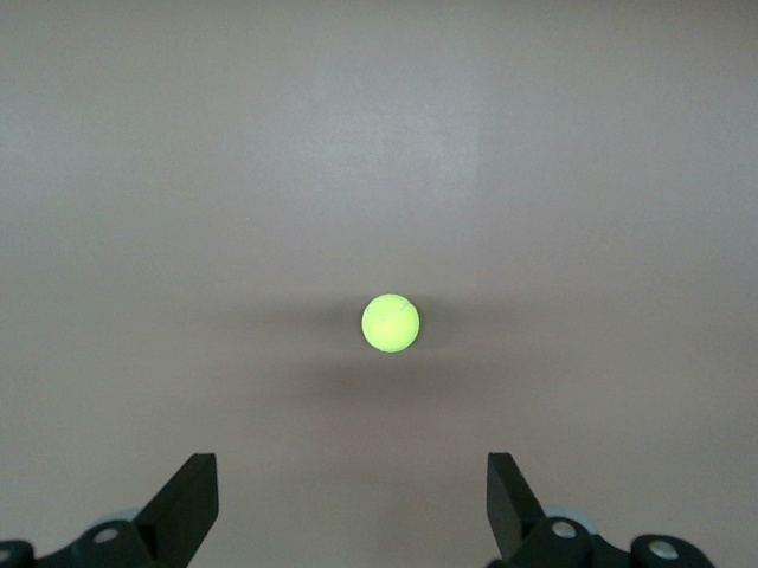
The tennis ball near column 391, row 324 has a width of 6.3 cm.
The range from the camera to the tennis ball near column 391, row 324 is 48.9 cm.
